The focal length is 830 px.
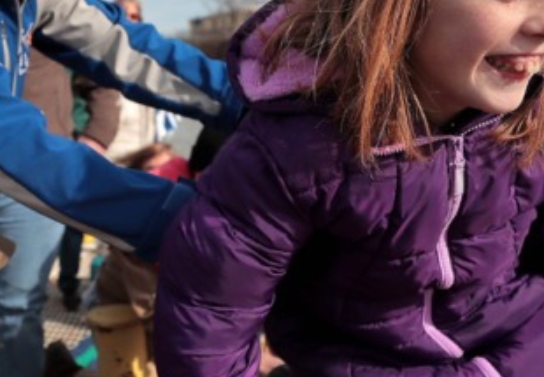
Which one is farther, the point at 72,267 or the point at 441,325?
the point at 72,267

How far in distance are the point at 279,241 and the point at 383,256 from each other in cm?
17

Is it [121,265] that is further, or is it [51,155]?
[121,265]

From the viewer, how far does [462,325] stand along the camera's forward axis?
4.46 feet

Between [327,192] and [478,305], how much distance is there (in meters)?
0.38

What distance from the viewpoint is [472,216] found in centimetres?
126

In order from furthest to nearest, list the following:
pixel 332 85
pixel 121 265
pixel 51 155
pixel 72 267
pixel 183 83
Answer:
pixel 72 267, pixel 121 265, pixel 183 83, pixel 51 155, pixel 332 85

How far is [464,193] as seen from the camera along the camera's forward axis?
4.06 ft

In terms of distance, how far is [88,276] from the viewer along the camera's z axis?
4415mm

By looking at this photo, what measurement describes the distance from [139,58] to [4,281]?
80cm

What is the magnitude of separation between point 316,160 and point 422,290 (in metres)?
0.29

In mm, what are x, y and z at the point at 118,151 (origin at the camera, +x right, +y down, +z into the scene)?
(-1134, -267, 6160)

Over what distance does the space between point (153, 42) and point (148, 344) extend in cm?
94

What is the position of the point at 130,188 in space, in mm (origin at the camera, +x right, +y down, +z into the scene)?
(-229, 1, 1347)

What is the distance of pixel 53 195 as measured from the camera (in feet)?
4.41

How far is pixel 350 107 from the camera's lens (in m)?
1.12

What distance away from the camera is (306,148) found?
1.15 metres

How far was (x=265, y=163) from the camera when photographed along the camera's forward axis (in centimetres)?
116

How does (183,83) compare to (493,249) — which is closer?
(493,249)

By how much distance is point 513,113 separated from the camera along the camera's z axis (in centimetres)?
125

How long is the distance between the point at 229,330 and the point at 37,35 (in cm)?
109

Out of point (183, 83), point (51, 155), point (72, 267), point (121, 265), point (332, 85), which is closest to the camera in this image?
point (332, 85)

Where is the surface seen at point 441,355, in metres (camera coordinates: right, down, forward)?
(0.27, 0.27, 1.34)
